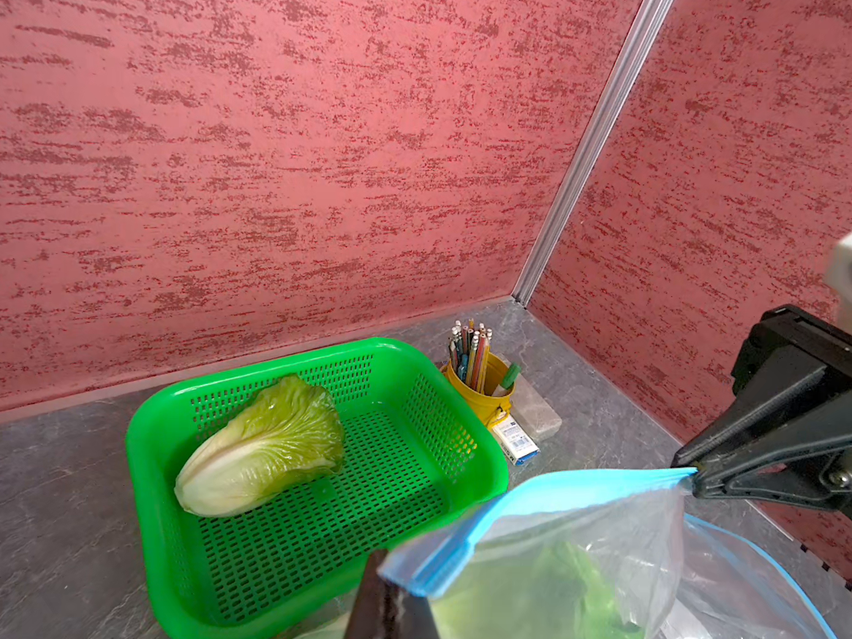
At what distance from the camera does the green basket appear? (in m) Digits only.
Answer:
0.420
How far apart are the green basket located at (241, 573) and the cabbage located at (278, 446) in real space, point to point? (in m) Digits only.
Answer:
0.122
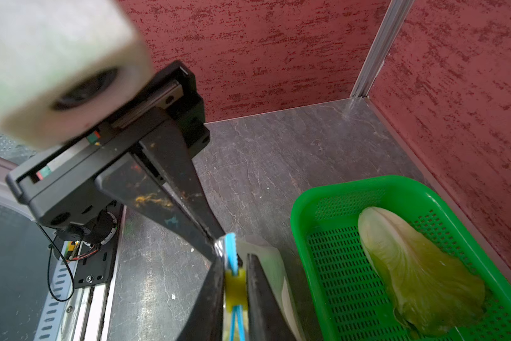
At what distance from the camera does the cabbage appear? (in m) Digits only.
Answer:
0.287
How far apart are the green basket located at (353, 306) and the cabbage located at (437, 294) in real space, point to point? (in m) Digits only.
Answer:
0.122
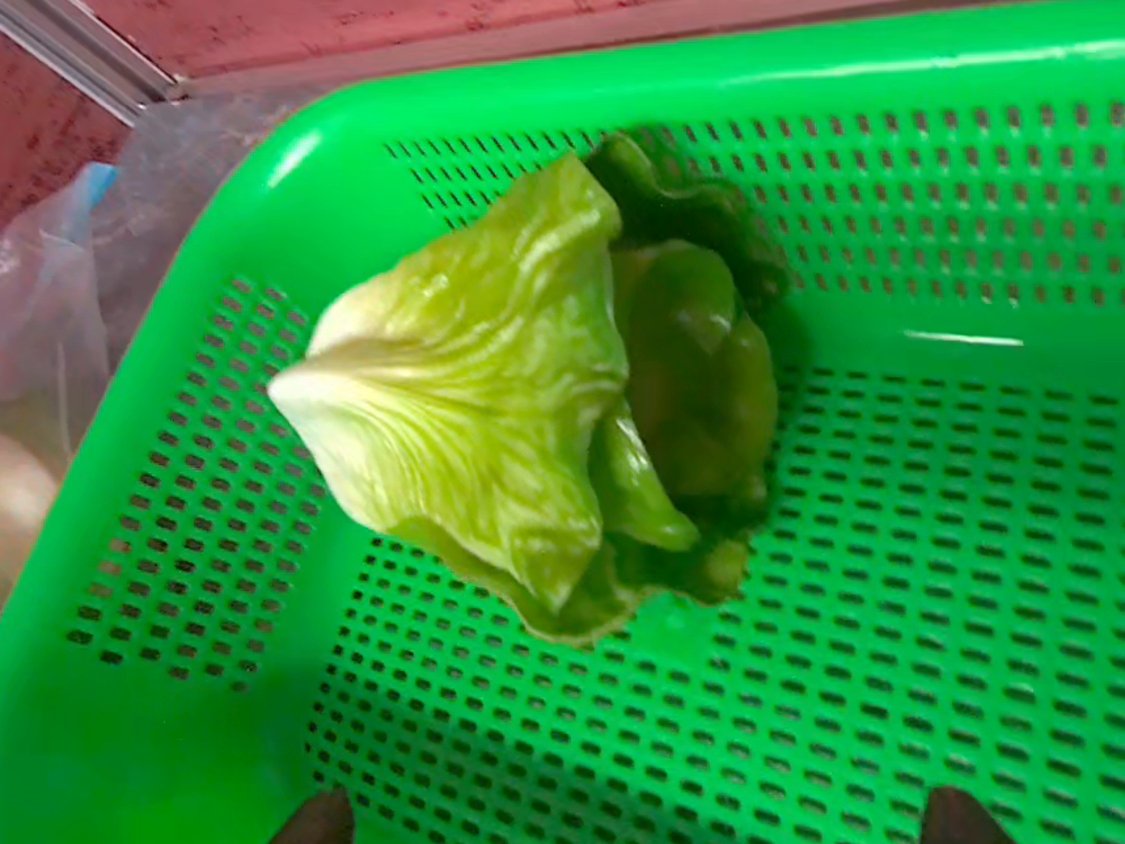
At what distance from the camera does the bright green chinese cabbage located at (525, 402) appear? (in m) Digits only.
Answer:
0.222
